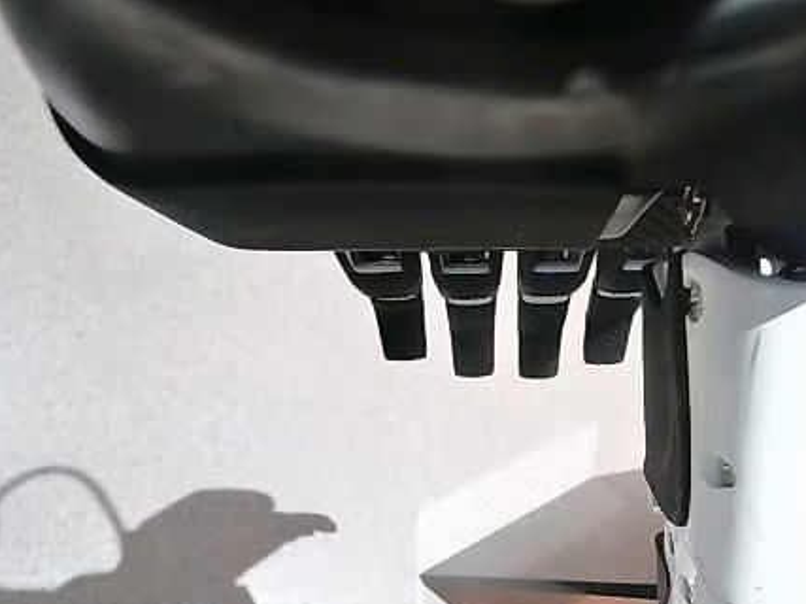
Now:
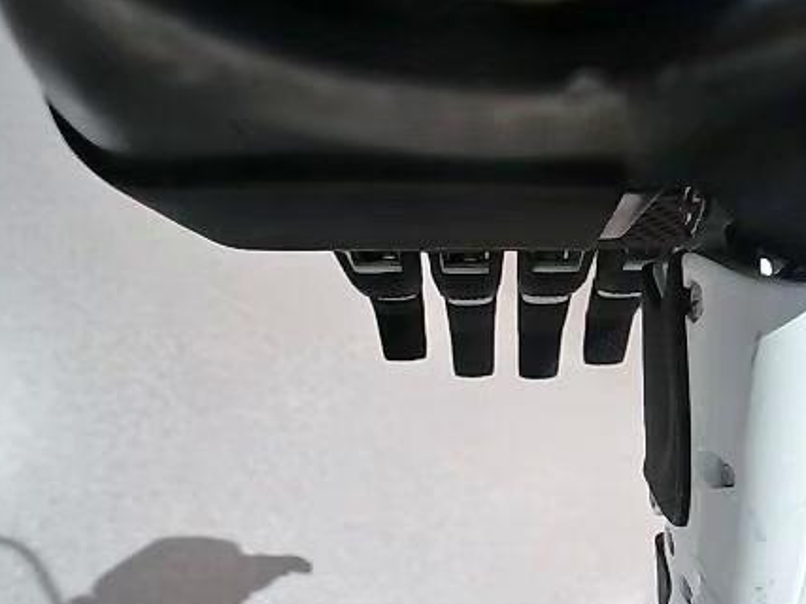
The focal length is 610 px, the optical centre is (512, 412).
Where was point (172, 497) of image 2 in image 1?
[111, 398]
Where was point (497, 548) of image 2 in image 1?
[449, 402]
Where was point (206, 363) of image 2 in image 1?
[111, 259]
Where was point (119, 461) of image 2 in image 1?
[47, 370]
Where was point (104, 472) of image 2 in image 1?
[34, 384]
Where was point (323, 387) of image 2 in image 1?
[242, 268]
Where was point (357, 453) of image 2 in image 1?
[292, 330]
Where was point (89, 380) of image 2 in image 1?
out of view
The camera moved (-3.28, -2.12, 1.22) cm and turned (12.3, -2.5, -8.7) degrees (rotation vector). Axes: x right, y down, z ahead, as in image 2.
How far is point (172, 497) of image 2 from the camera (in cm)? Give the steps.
Match in image 1: (111, 398)
Lens distortion: small
Without the rotation = (111, 398) rotated by (-12.3, 2.5, 8.7) degrees = (142, 470)
Parallax in x = 142 − 172 = -30 px
Pixels from centre = 142 − 512 = -370 px
Depth = (focal length × move right − pixels from centre × move ahead) / parallax = (610 × (-3.28) − (-370) × 1.22) / (-30) = (-2000.8 − (-451.4)) / (-30) = -1549.4 / (-30) = 51.6 cm
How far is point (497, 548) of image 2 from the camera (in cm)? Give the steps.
Match in image 1: (449, 402)
Lens distortion: small
Without the rotation = (449, 402) rotated by (-12.3, 2.5, 8.7) degrees = (467, 526)
Parallax in x = 467 − 497 = -30 px
Pixels from centre = 467 − 512 = -45 px
Depth = (focal length × move right − pixels from centre × move ahead) / parallax = (610 × (-3.28) − (-45) × 1.22) / (-30) = (-2000.8 − (-54.9)) / (-30) = -1945.9 / (-30) = 64.9 cm
